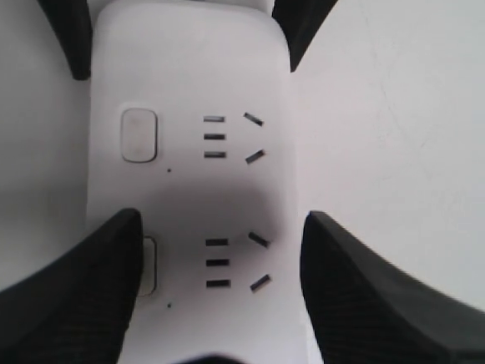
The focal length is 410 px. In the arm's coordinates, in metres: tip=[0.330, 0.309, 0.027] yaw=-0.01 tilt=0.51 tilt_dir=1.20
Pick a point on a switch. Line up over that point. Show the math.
Switch: at (138, 122)
Spot straight below the gripper: (214, 256)
Error right in the picture ≈ -0.025 m
Error up in the picture ≈ 0.043 m
Picture right, in the arm's axes = (cos(yaw), sin(yaw)) = (cos(-0.01), sin(-0.01)) = (1.000, -0.010)
Picture up, in the arm's axes = (-sin(yaw), cos(yaw)) = (0.010, 1.000)
Move = error right × picture right + error up × picture up = -0.025 × (1.000, -0.010) + 0.043 × (0.010, 1.000) = (-0.025, 0.043) m
Target = tip + move = (0.330, 0.309) + (-0.025, 0.043) = (0.305, 0.352) m
Length of the move = √((-0.025)² + 0.043²) = 0.050 m
Lined up already (within 0.02 m)? 0.050 ≥ 0.02, so no
